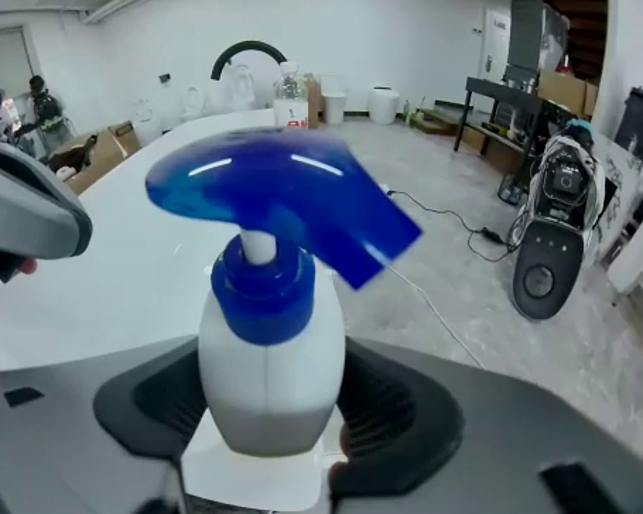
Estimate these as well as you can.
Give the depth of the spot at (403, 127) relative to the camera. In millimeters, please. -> About 2834 mm.
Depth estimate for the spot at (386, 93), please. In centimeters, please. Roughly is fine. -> About 284 cm.
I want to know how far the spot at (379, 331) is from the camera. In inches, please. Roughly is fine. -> About 33 in.
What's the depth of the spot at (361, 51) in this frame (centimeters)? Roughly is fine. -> About 255 cm.
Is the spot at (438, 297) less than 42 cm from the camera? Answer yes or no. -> No.
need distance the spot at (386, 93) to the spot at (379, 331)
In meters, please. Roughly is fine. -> About 3.57 m.
